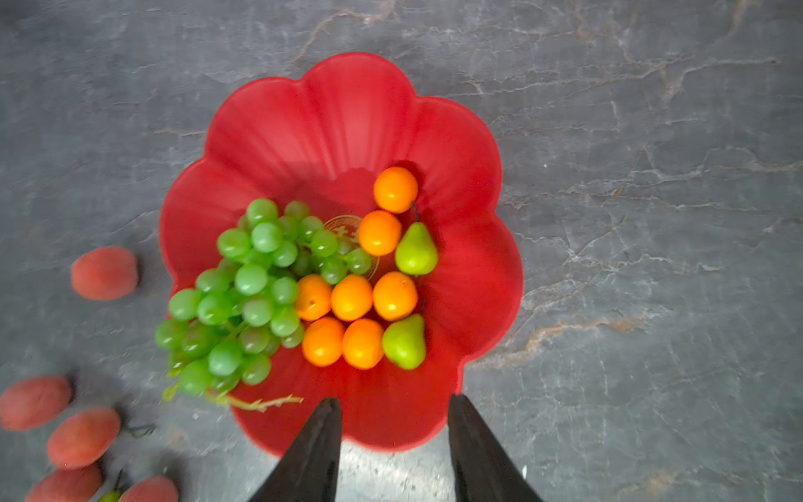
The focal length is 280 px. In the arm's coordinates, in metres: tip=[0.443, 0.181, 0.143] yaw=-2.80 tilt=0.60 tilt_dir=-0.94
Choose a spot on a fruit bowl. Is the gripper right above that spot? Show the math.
Fruit bowl: at (347, 112)
Where the gripper would land: (416, 347)
Error right in the picture ≈ -0.050 m
Error up in the picture ≈ 0.159 m
Picture right, in the arm's axes = (cos(yaw), sin(yaw)) = (cos(-2.80), sin(-2.80)) = (-0.942, -0.335)
Picture up, in the arm's axes = (-sin(yaw), cos(yaw)) = (0.335, -0.942)
Move = error right * picture right + error up * picture up = -0.050 * (-0.942, -0.335) + 0.159 * (0.335, -0.942) = (0.100, -0.133) m
Target = tip + move = (0.443, 0.181) + (0.100, -0.133) = (0.543, 0.048) m
Length of the move = sqrt(0.100^2 + (-0.133)^2) = 0.166 m
Lined up (within 0.02 m)? 0.166 >= 0.02, so no
